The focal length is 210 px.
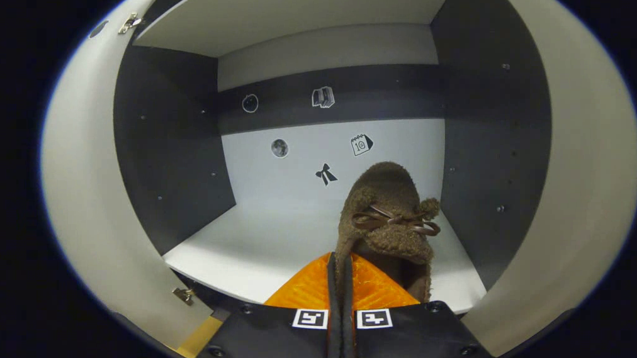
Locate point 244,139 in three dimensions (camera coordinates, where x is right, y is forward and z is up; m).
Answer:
(-0.169, 0.426, 0.097)

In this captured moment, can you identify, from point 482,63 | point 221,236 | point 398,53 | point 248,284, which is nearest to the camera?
point 482,63

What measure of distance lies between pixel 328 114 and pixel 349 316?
35.9cm

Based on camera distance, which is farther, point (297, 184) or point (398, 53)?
point (297, 184)

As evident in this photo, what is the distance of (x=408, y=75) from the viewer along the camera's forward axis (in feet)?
0.967

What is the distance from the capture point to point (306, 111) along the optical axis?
370 millimetres

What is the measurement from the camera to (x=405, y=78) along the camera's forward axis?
0.299 m

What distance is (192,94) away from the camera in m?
0.334

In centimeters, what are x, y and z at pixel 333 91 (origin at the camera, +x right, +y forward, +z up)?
(2.5, 34.3, 18.5)

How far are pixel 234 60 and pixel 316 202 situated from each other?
0.424 meters

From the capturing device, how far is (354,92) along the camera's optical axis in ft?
1.097

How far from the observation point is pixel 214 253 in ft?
0.975

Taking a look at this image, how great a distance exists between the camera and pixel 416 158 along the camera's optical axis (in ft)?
1.140

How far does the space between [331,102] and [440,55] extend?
0.235 m

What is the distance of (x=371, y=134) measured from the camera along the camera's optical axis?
35.5 cm

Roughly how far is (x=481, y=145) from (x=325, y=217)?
317 millimetres

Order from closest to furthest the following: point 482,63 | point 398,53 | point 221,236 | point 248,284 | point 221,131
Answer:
1. point 482,63
2. point 248,284
3. point 398,53
4. point 221,236
5. point 221,131

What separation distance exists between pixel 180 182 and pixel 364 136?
37.2cm

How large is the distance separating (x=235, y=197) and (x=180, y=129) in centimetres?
24.4

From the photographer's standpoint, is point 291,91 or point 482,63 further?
point 291,91

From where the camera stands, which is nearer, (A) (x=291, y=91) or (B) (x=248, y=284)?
(B) (x=248, y=284)

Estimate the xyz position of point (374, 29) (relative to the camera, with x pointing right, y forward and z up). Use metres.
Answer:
(0.098, 0.274, 0.326)

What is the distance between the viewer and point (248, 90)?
38.4 centimetres
